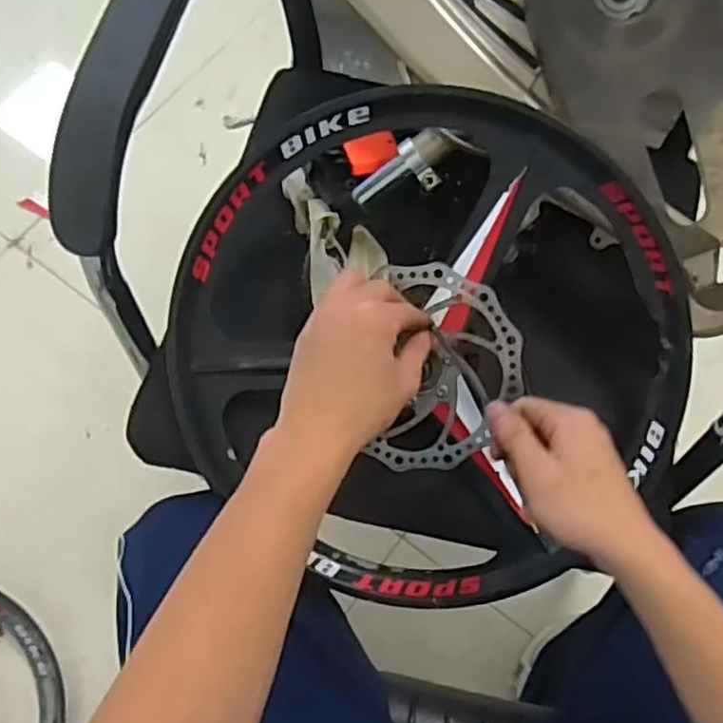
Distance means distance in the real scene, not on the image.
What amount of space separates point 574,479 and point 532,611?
0.661 m

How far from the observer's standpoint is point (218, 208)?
57.6cm

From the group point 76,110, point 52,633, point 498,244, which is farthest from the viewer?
point 52,633

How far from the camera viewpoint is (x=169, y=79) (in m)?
1.273

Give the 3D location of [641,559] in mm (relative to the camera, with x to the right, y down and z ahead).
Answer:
(157, 111, 379)

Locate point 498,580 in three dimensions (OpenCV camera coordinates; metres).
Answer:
(0.116, 0.185, 0.579)

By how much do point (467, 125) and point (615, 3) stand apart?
142 millimetres

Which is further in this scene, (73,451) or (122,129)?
(73,451)

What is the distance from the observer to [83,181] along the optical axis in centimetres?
50.1

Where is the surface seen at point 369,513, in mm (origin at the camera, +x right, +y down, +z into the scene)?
(8, 136, 626)

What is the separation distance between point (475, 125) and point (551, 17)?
3.81 inches

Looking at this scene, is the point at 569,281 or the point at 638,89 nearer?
the point at 638,89

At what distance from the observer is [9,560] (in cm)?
107.0

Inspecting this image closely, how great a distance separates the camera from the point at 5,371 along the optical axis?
115.8 centimetres

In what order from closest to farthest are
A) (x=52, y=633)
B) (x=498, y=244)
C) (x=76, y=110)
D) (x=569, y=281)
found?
1. (x=76, y=110)
2. (x=498, y=244)
3. (x=569, y=281)
4. (x=52, y=633)

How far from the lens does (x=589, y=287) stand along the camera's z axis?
0.654m

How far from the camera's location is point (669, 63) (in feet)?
1.739

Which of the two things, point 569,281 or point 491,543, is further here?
point 569,281

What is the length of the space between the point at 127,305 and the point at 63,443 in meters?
0.585

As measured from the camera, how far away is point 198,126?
51.42 inches

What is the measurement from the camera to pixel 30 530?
1.078 m

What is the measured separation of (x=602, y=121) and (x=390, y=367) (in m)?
0.281

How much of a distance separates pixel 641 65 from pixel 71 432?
93.0 cm
